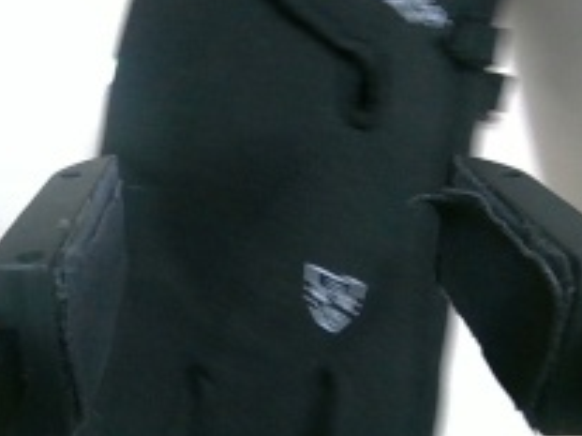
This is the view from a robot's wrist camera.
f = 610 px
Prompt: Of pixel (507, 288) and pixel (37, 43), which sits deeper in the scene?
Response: Pixel (37, 43)

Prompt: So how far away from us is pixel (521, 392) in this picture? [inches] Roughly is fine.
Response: 3 inches

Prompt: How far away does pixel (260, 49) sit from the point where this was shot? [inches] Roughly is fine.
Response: 7 inches

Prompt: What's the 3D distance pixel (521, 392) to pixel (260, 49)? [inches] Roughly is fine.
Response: 5 inches

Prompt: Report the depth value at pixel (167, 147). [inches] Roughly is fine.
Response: 6 inches

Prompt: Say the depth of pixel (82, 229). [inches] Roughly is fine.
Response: 3 inches

